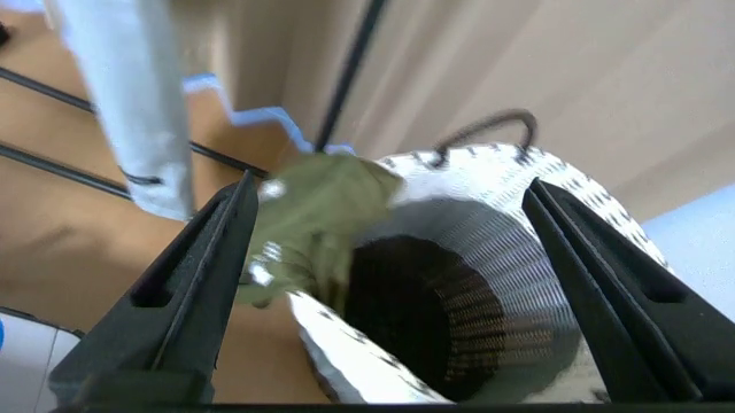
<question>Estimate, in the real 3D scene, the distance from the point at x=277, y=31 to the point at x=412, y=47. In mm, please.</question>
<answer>274 mm</answer>
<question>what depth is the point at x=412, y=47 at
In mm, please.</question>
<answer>733 mm</answer>
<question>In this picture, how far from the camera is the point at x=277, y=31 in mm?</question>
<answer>746 mm</answer>
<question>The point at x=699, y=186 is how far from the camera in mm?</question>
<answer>698 mm</answer>
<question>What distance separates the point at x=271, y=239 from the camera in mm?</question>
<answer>325 mm</answer>
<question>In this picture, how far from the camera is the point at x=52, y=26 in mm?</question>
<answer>778 mm</answer>
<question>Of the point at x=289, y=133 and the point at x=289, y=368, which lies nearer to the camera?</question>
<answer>the point at x=289, y=368</answer>
